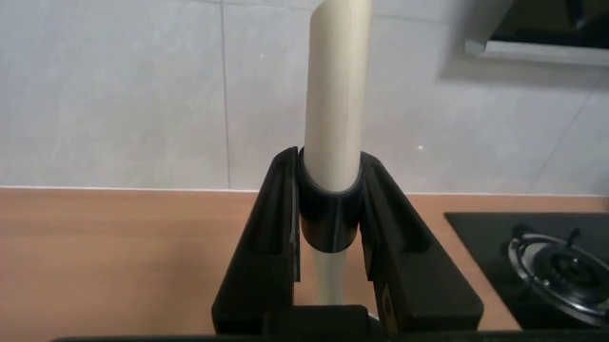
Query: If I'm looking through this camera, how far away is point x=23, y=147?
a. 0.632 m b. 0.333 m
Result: a
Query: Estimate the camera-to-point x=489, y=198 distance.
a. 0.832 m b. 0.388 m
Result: a
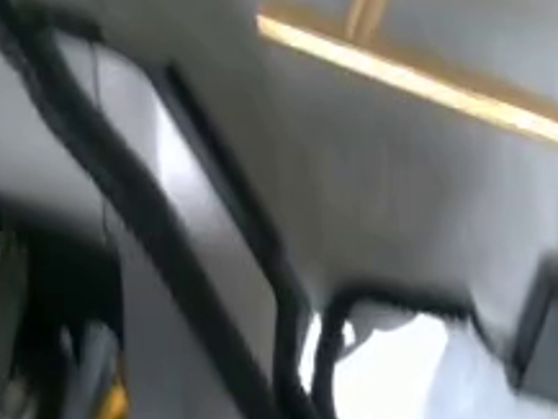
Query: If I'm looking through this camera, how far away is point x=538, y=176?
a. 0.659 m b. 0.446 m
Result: a
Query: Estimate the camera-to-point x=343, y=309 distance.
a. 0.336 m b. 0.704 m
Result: b
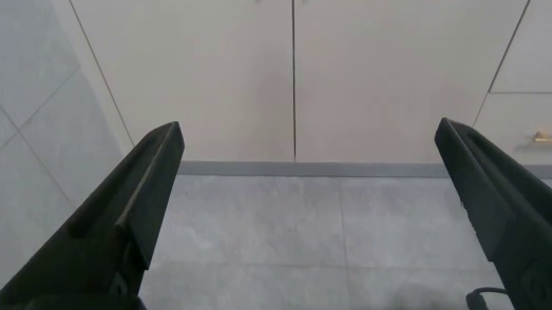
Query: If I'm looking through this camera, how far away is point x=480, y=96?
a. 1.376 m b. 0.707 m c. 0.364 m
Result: b
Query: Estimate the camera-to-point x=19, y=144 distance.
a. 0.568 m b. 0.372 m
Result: a
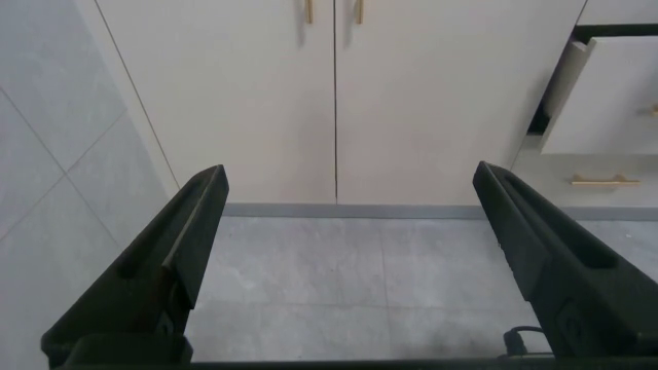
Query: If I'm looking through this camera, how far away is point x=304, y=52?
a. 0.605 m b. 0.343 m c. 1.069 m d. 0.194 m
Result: a
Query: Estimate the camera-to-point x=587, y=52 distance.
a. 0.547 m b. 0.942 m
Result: a
